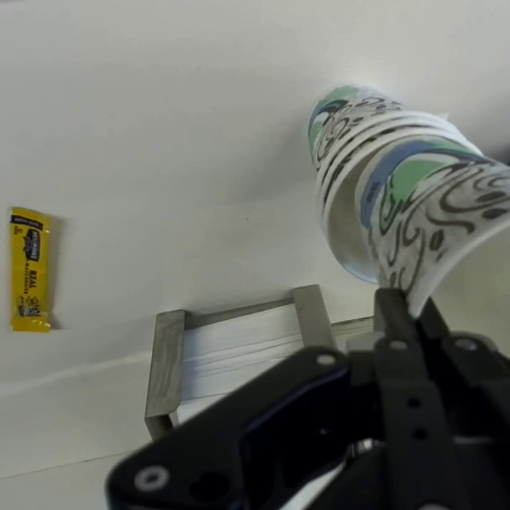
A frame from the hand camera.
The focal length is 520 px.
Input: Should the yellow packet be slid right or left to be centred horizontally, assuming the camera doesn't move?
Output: right
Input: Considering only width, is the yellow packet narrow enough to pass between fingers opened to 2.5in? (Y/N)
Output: Y
